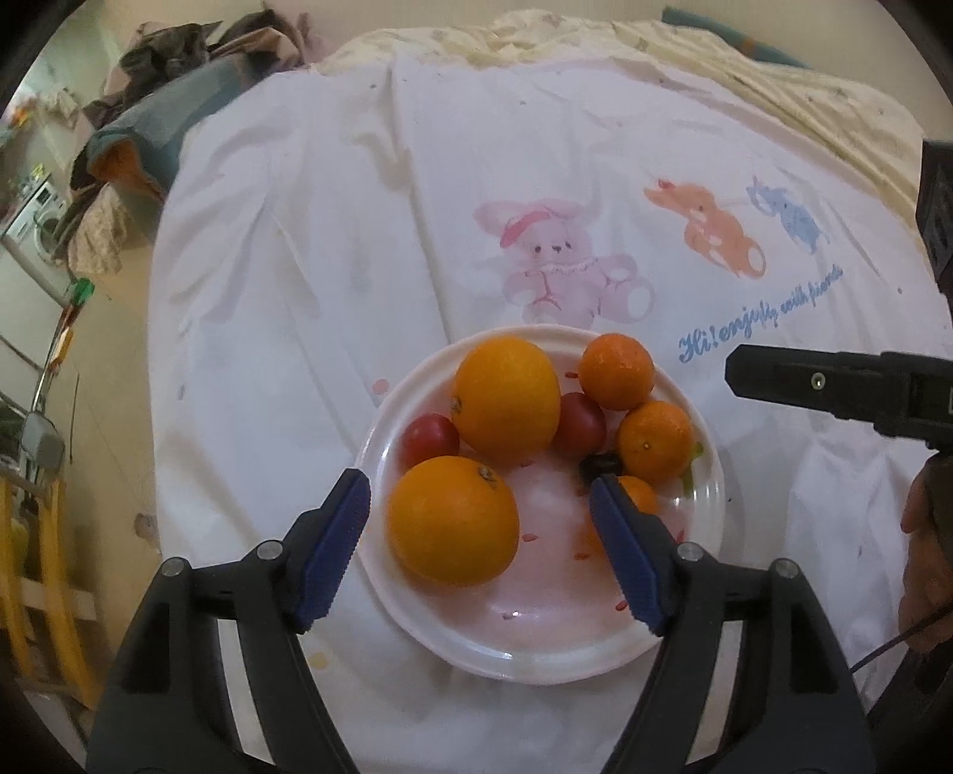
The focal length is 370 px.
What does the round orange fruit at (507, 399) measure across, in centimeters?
about 5.3 centimeters
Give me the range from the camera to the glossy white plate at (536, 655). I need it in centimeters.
about 13.5 centimeters
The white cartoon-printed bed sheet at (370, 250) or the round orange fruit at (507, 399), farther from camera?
the white cartoon-printed bed sheet
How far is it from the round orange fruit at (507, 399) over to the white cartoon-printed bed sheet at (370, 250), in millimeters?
about 176 millimeters
